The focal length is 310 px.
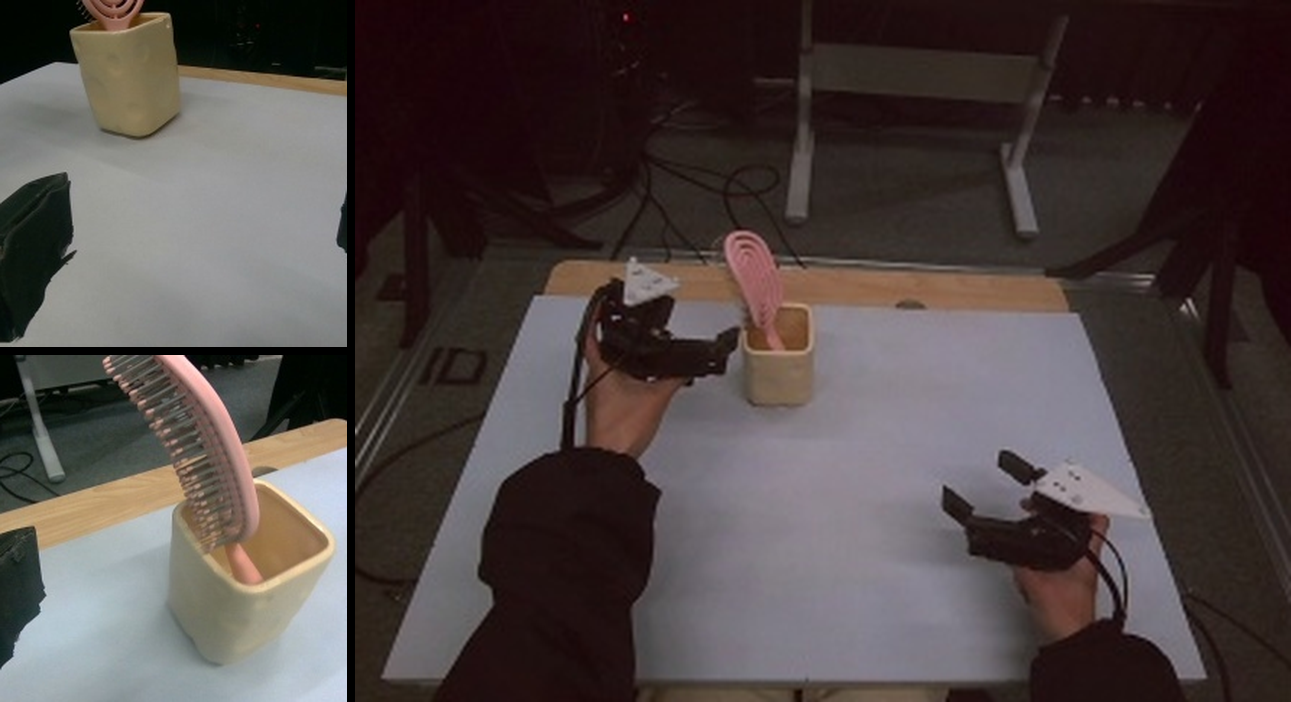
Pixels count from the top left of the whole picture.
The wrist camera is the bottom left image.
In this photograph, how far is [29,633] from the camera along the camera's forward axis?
10.07 inches

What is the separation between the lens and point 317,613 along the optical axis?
28.3 cm

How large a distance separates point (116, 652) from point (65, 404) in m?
1.879

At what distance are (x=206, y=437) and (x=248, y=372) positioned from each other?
7.858 feet

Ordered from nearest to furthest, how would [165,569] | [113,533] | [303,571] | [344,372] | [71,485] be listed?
[303,571] < [165,569] < [113,533] < [344,372] < [71,485]

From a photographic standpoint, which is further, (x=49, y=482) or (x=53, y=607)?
(x=49, y=482)

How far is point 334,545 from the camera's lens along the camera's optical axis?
19.0 cm

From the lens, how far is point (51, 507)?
15.27 inches

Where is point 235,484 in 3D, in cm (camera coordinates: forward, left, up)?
(13.9, -2.7, 1.9)

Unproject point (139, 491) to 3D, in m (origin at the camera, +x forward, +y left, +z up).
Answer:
(0.415, 0.045, 0.049)

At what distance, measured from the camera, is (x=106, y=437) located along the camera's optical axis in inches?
63.00

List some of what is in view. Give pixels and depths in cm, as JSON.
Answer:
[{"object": "cup", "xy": [246, 594], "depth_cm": 16.6}, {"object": "brush", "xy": [195, 442], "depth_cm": 13.2}]

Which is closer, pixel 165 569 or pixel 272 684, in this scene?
pixel 272 684

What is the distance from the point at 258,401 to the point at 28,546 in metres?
2.059

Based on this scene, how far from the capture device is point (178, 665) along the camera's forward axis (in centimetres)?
24.5

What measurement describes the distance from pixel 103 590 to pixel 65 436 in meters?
1.496

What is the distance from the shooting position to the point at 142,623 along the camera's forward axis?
268 millimetres

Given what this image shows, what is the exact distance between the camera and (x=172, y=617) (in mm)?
273
